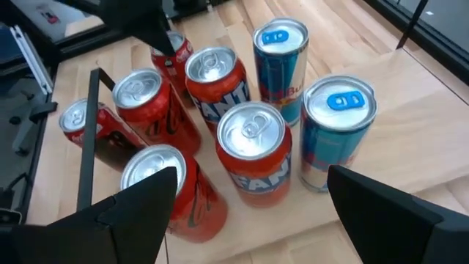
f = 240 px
**If someone wants to set a spoon beside the red can @ x=150, y=109 on the side opposite the gripper, which side, left or right, in the camera's view should they use?**
left

**Turning the photo 90 degrees so its right edge becomes the bottom, would the red can @ x=150, y=109 be above or below the gripper?**
above

